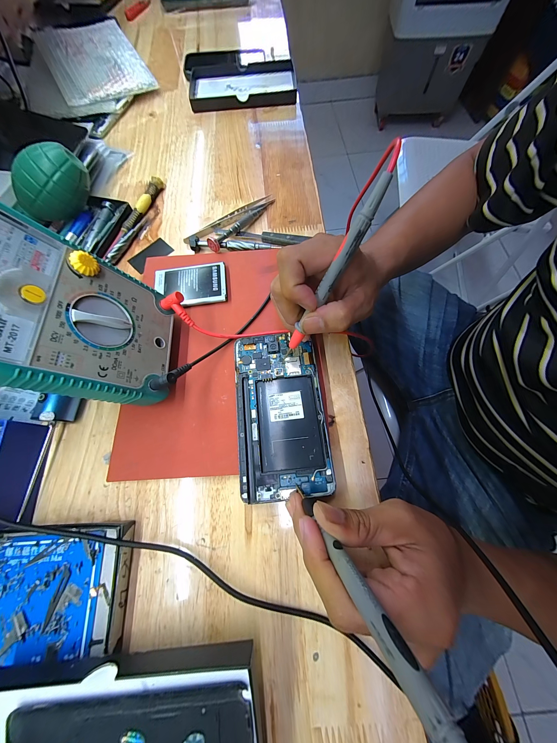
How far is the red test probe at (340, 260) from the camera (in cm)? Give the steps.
Edges: (400, 137), (292, 352)
True size parallel to the image plane ≈ 16.9 cm
Size in the image = √((400 - 292)² + (352 - 137)²) = 241 px
Focal length ≈ 240 px
Distance = focal length × true size / size in the image = 240 × 16.9 / 241 = 16.8 cm
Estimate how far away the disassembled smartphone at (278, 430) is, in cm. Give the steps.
Edges: (265, 335), (284, 500)
True size parallel to the image plane ≈ 15.0 cm
Size in the image = √((284 - 265)² + (500 - 335)²) = 166 px
Distance = focal length × true size / size in the image = 240 × 15.0 / 166 = 21.7 cm
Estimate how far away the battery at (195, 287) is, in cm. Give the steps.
Edges: (154, 289), (226, 280)
True size parallel to the image plane ≈ 8.1 cm
Size in the image = √((226 - 154)² + (289 - 280)²) = 73 px
Distance = focal length × true size / size in the image = 240 × 8.1 / 73 = 26.6 cm
